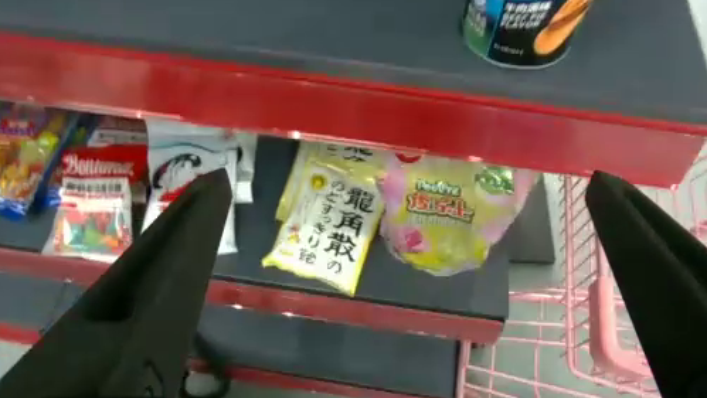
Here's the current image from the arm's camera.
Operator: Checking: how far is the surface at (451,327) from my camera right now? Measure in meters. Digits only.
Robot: 0.619
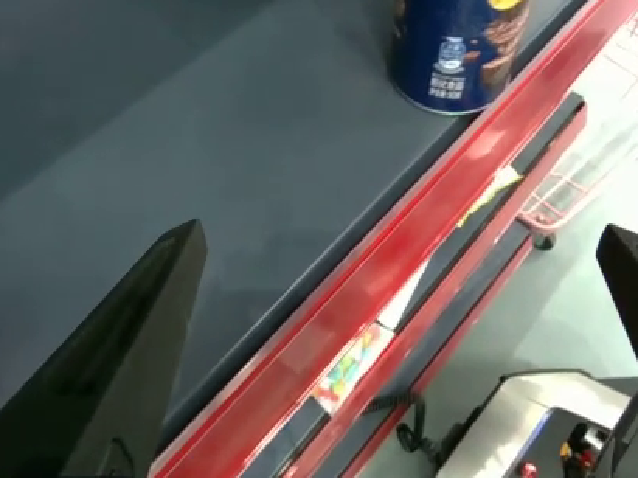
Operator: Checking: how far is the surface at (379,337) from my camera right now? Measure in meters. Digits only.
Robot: 0.620
